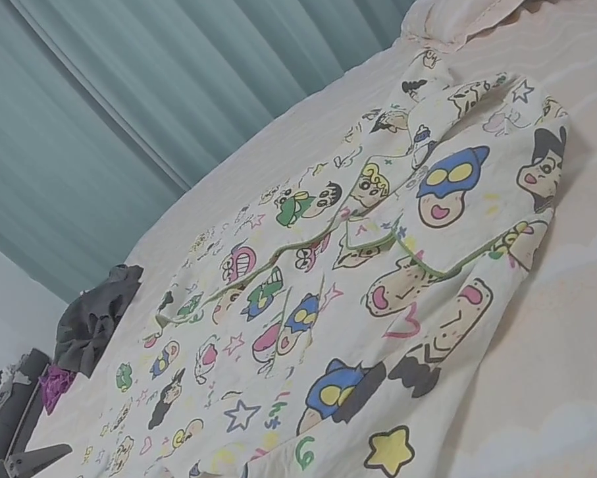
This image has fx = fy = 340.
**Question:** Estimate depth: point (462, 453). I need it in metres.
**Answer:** 0.103 metres

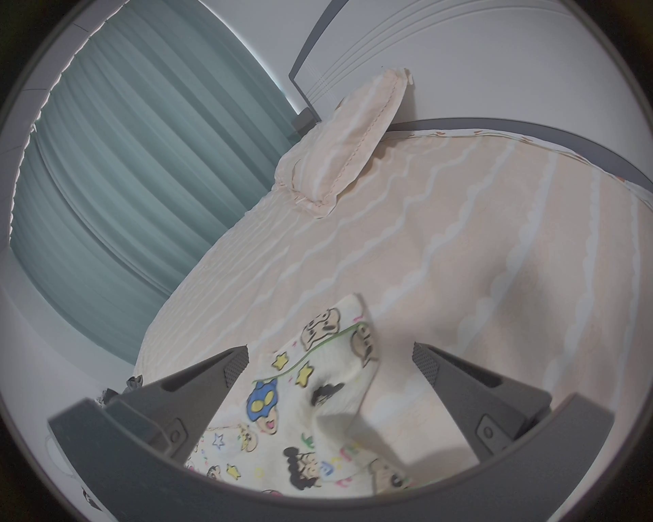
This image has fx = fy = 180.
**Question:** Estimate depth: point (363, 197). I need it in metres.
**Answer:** 0.310 metres

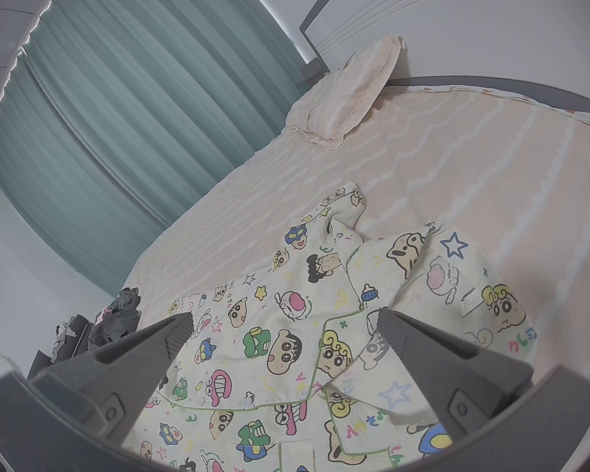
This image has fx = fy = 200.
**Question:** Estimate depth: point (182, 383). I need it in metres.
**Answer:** 0.266 metres

